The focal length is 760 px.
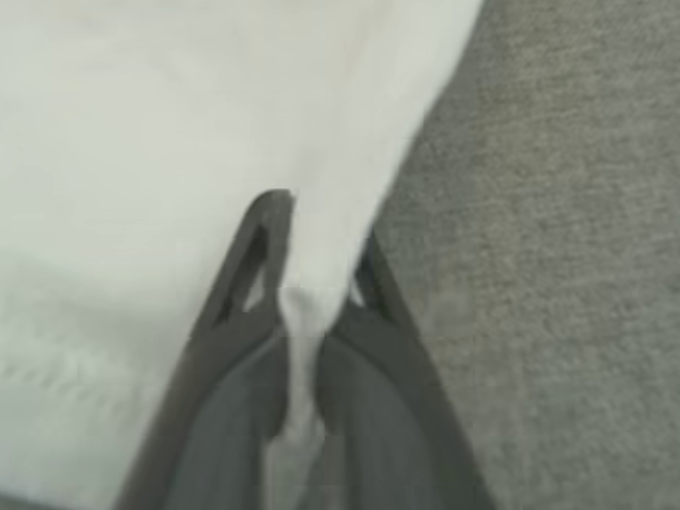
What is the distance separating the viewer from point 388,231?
0.106 meters

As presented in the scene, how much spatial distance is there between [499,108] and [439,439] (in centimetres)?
6.0

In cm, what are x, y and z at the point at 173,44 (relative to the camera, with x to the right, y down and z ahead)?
(-2.6, -3.2, 11.3)

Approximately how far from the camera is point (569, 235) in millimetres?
107

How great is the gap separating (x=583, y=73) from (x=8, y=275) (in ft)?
0.290

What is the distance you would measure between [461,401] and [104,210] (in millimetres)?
54

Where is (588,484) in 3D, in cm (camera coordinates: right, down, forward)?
(2.9, 2.7, 9.8)

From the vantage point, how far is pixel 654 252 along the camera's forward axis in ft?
0.349

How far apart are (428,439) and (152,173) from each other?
5.8 centimetres

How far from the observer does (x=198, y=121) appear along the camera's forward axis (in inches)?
4.34

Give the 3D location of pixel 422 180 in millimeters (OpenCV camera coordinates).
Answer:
(12, -11, 110)

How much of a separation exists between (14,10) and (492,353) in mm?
88

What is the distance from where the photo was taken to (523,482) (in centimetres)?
9.8

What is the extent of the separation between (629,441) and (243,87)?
0.069 m

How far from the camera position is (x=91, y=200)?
0.106 metres

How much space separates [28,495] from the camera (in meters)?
0.096

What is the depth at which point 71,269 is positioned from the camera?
10.1 cm

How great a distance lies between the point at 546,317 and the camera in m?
0.104
